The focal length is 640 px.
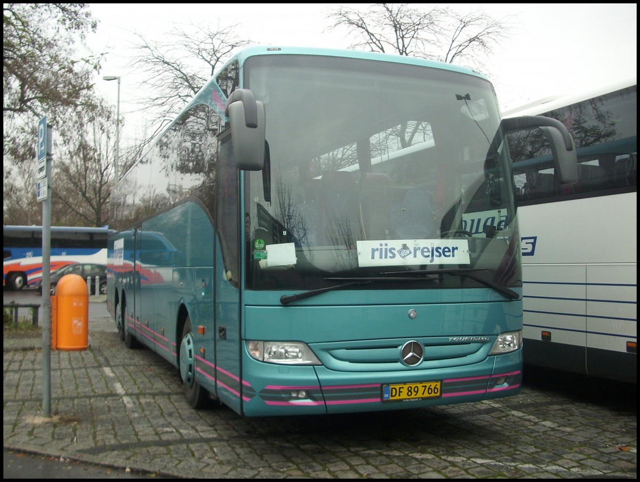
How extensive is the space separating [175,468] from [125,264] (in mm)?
7719

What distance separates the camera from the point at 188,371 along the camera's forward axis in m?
7.20

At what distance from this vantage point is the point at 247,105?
192 inches

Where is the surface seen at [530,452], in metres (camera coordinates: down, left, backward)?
(1.85, -1.85, -5.63)

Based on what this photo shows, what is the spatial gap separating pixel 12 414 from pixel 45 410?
0.47m

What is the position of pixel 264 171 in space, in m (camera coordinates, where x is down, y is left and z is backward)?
(-0.57, 0.45, -5.25)

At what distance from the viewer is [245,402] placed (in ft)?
17.0

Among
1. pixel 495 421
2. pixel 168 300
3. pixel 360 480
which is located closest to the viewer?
pixel 360 480

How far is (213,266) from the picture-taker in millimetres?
6113

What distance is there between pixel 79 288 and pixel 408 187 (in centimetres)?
611

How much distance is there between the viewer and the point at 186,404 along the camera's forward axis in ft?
24.4

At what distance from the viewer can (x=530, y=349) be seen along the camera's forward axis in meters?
8.29

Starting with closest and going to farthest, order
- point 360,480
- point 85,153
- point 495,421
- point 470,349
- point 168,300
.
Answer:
point 360,480 < point 470,349 < point 495,421 < point 168,300 < point 85,153

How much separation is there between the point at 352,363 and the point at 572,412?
341 centimetres

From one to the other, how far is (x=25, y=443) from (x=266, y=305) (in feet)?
8.53

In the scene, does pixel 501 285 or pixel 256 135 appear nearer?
pixel 256 135

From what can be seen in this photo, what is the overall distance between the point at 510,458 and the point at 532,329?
315 centimetres

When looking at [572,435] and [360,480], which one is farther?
[572,435]

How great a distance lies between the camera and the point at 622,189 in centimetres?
700

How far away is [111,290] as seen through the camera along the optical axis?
47.9 feet

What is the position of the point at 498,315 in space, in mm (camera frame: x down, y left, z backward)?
(672, -1611, -5785)

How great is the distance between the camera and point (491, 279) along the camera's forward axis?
572 centimetres

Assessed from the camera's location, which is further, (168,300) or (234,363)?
(168,300)
